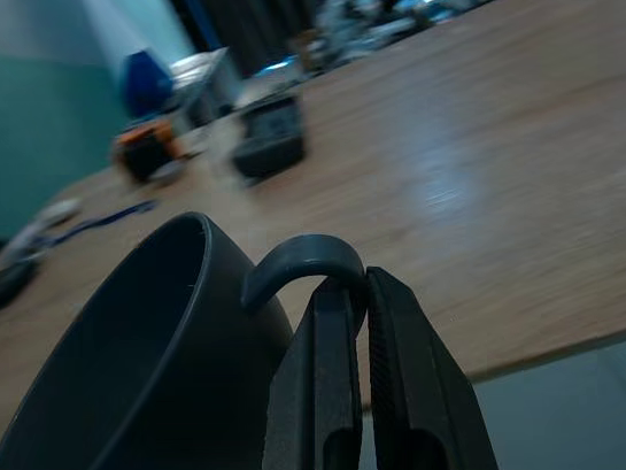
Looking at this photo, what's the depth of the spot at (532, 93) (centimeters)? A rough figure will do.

43 centimeters

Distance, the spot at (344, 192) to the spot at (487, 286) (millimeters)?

193 millimeters

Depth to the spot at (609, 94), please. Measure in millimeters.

366 millimeters

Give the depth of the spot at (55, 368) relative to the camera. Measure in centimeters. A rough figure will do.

16 centimeters

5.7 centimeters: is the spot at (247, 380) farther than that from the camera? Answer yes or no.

yes

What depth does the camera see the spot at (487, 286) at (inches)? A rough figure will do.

9 inches

